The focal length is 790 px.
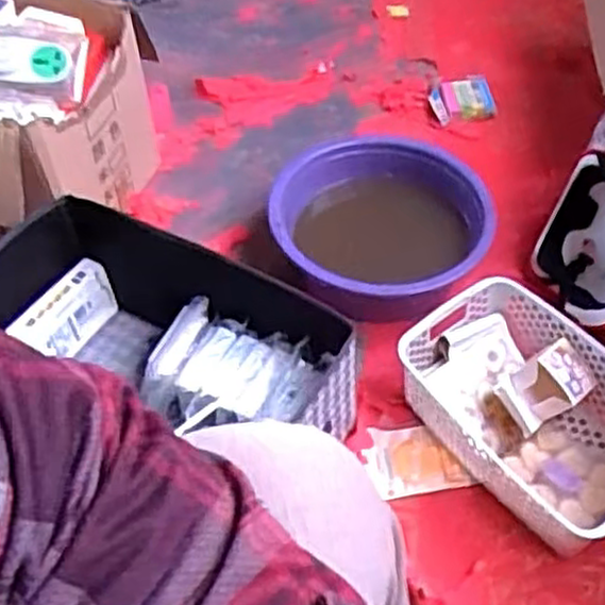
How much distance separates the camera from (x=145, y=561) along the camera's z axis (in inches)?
12.05

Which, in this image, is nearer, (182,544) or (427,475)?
(182,544)

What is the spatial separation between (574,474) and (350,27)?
1.064 meters

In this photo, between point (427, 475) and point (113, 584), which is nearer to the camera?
point (113, 584)

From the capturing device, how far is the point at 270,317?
2.990 ft

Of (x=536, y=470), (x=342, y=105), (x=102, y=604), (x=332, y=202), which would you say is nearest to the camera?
(x=102, y=604)

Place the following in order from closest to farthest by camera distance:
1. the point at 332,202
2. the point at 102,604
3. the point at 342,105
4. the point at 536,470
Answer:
the point at 102,604, the point at 536,470, the point at 332,202, the point at 342,105

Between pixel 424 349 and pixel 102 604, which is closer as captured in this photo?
pixel 102 604

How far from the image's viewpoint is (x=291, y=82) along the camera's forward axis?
4.660 ft

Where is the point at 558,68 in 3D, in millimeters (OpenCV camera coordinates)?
(453, -413, 1332)

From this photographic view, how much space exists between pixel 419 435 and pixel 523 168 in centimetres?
53.7

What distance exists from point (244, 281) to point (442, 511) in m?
0.338

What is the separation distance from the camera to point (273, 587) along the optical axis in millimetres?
309

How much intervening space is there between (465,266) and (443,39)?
2.303ft

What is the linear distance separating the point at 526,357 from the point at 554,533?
0.755 feet

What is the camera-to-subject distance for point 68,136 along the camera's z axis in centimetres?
102.0

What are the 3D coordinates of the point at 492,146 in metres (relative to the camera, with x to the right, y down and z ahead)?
(0.322, -0.264, 1.298)

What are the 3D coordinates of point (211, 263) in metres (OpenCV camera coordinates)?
(-0.104, -0.047, 0.930)

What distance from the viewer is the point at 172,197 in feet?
4.046

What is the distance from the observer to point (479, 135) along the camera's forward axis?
1309mm

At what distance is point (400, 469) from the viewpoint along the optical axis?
91.2 centimetres

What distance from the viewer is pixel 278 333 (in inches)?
35.72

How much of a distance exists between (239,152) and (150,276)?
0.394m
